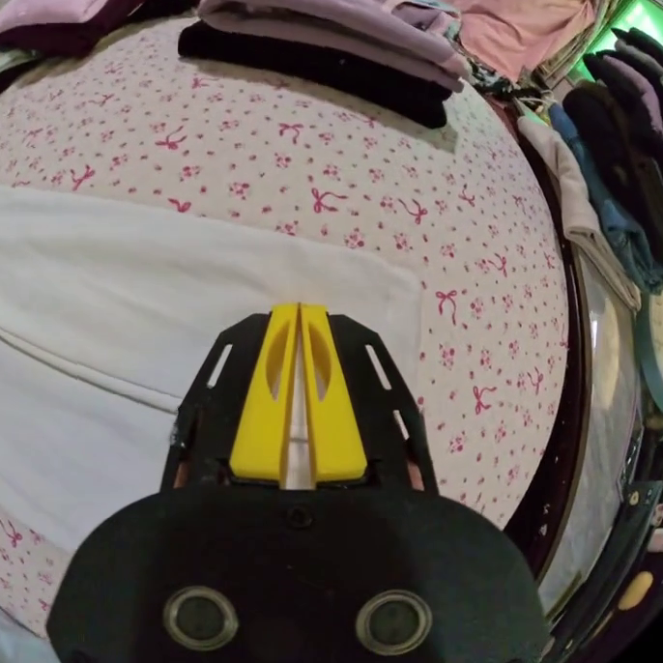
300 mm — is point x=252, y=226 closer than that to the camera? Return a boolean.
True
How far do you reckon point x=488, y=242 is from point x=119, y=465? Give it in millimeters.
437 mm
Between point x=534, y=342 and point x=252, y=226, what's the distance? Give it in millimeters.
359 mm
Is point x=119, y=465 nearer to the camera than point x=448, y=350, or the other way round?
Point x=119, y=465
distance camera point x=534, y=342
Give it in millimeters.
299 mm
Give me the direct distance from point x=209, y=114 to point x=477, y=205. Give it in millimeters.
361 mm
